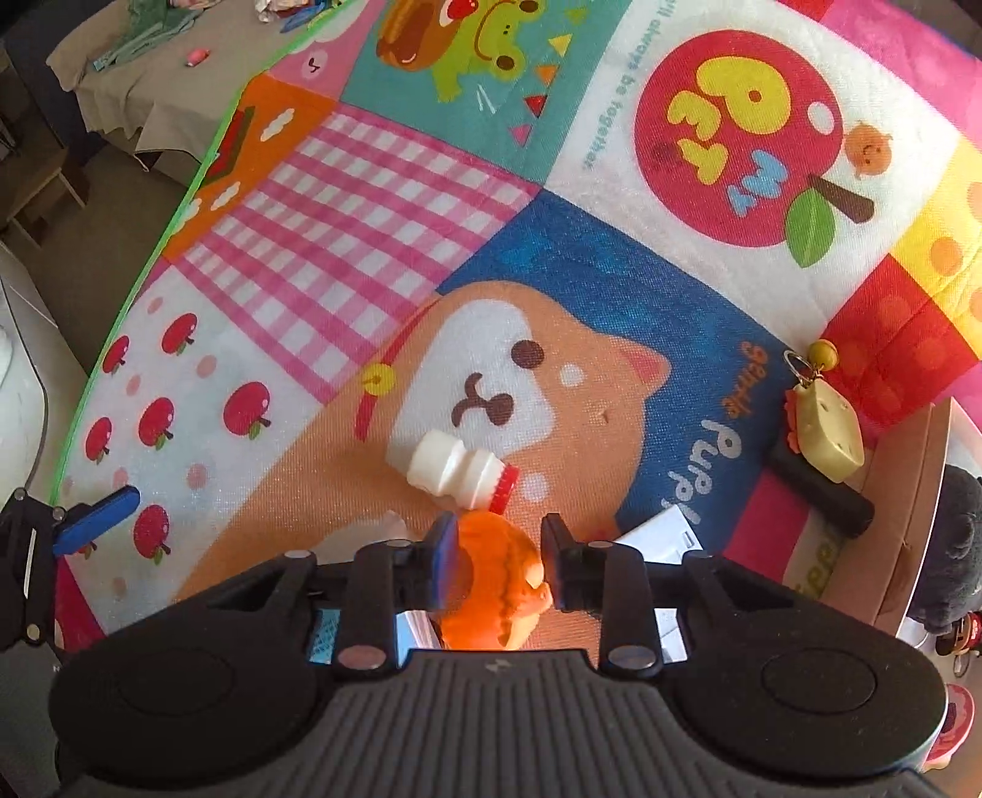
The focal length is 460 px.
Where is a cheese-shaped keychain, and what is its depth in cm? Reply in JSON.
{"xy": [827, 425], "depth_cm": 18.0}
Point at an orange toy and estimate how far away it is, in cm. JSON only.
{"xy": [499, 594], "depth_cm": 13.1}
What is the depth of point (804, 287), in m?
0.22
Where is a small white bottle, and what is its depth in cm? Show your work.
Position in the image: (475, 477)
Edge pixels: (413, 453), (510, 494)
Size in pixels = sqrt((510 - 413)^2 + (494 - 453)^2) = 105 px
True size ≈ 4.3 cm
Distance from the camera = focal length * true size / size in pixels = 460 * 4.3 / 105 = 18.8 cm
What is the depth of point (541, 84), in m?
0.23
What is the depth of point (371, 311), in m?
0.24
